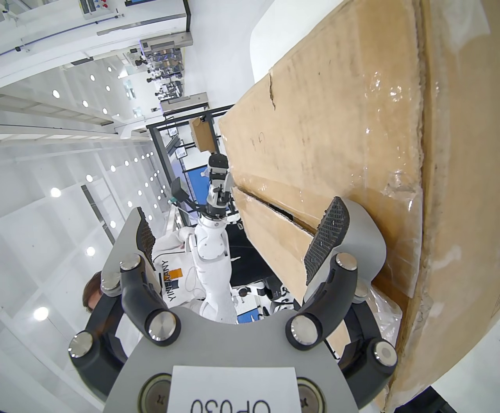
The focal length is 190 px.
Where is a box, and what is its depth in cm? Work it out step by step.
Position in the image: (200, 129)
Endpoints: (197, 117), (206, 150)
Apparent size = √((206 − 197)² + (150 − 117)²) = 34 px
Actual size ≈ 22.1 cm
Distance from the camera = focal length × actual size / apparent size = 190 × 22.1 / 34 = 123.5 cm
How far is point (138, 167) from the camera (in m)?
6.04
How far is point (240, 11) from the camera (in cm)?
166.1
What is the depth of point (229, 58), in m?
2.34
